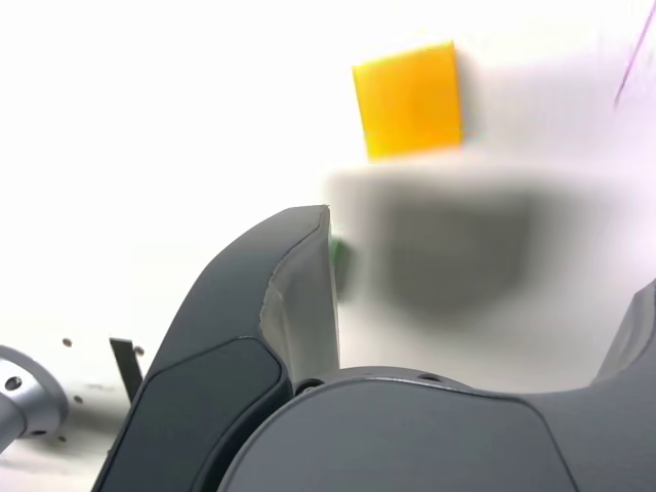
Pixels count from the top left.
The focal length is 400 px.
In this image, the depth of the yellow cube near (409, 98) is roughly 160 mm.
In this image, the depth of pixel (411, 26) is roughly 181 mm.
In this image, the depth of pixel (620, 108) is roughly 181 mm.
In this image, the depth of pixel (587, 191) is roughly 200 mm.
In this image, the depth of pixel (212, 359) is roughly 72 mm.
